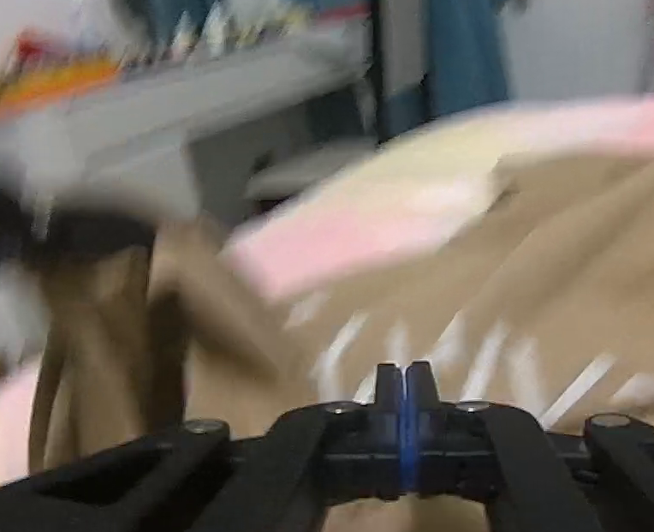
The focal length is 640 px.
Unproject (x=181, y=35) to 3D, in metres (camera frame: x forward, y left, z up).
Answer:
(1.677, 0.422, 0.638)

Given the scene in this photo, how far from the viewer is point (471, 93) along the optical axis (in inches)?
70.16

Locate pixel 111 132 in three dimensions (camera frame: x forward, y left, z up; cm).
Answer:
(120.3, 43.4, 25.9)

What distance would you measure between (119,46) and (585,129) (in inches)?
53.06

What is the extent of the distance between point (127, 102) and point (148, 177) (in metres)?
0.162

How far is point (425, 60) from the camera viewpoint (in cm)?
161.9

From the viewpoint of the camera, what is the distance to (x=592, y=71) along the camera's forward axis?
1.625m

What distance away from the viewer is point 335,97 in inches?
78.44

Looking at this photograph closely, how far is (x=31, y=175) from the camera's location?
1129mm

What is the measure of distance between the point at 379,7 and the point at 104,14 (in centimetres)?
73.4

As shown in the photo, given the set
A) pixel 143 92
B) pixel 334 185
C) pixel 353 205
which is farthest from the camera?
pixel 143 92

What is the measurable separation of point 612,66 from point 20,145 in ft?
4.914

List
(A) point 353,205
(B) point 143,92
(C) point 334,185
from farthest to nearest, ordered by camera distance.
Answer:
(B) point 143,92
(C) point 334,185
(A) point 353,205

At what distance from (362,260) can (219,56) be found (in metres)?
1.082

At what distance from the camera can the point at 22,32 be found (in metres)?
1.338

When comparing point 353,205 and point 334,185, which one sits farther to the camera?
point 334,185

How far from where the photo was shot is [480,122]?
680 mm

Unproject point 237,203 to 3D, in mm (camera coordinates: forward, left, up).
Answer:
(1852, 264, 181)

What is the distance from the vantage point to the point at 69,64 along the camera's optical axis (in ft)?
4.129

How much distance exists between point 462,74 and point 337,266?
4.847 ft

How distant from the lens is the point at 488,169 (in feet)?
1.826
